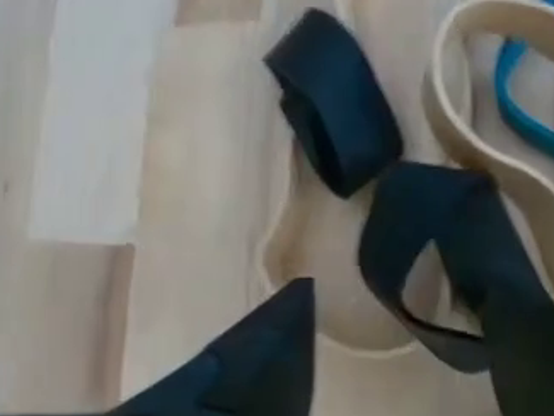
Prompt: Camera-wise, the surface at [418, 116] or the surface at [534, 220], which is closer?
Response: surface at [534, 220]

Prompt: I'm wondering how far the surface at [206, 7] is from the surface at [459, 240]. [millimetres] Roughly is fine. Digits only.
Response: 112

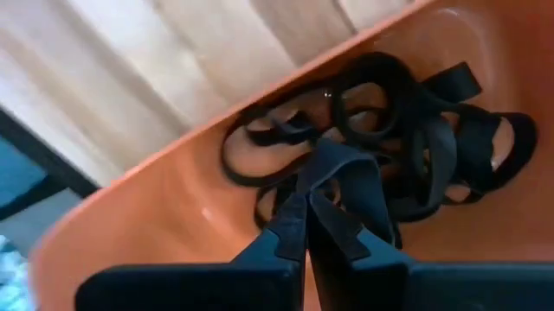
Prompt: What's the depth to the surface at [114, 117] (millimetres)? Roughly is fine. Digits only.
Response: 200

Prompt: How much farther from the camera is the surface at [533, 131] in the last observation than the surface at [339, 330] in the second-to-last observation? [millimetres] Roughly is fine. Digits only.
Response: 40

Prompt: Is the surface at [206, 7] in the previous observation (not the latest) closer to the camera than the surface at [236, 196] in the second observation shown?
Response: yes

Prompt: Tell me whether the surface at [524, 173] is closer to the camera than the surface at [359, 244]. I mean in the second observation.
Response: no

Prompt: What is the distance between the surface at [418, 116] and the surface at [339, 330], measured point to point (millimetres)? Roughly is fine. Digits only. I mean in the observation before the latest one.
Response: 59

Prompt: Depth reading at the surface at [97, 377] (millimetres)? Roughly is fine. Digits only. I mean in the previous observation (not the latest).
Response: 175

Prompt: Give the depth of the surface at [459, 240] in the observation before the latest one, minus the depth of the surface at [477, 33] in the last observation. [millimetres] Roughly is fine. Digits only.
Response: -61

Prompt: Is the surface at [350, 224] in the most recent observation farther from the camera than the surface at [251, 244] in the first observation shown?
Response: no

